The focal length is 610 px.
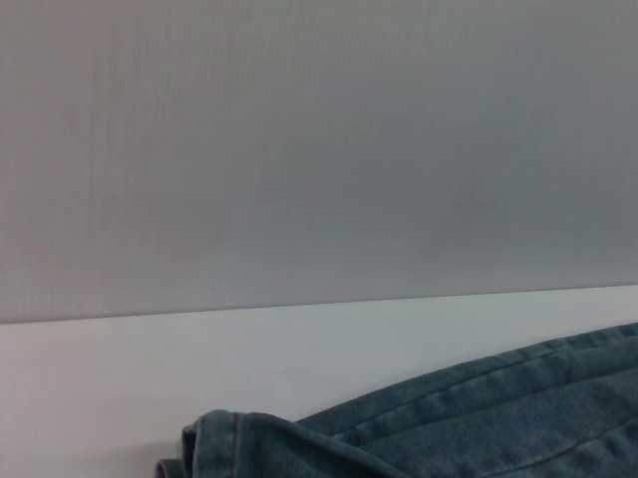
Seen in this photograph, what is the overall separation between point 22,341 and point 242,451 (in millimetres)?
156

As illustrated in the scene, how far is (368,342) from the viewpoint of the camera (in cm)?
37.5

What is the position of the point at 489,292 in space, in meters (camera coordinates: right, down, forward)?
(0.129, 0.037, 0.441)

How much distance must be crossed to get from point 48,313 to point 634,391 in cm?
34.8

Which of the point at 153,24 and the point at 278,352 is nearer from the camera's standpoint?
the point at 153,24

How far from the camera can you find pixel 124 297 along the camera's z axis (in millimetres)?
347

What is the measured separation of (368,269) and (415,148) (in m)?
0.09

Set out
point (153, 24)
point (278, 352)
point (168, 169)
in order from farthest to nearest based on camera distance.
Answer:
point (278, 352) > point (168, 169) > point (153, 24)

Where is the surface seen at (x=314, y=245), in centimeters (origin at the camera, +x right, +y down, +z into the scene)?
(0.1, 0.2, 36.0)

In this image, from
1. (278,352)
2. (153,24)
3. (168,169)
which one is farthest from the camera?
(278,352)

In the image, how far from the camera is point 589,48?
1.039 ft

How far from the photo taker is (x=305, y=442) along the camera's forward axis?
0.838 feet

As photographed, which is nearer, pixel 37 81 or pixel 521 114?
pixel 37 81

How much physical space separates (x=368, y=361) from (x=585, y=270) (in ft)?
0.66

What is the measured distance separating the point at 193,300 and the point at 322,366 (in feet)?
0.28

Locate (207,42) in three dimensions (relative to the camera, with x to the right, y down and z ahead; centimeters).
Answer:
(-4.4, -8.5, 26.0)

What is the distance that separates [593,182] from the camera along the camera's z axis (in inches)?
15.33

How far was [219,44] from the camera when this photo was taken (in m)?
0.26

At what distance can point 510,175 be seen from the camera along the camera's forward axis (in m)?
0.36

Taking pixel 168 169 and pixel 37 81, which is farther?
pixel 168 169

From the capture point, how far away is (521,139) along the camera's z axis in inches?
13.68

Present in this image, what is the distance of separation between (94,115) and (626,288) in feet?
1.35

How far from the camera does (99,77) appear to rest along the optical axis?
0.846 feet
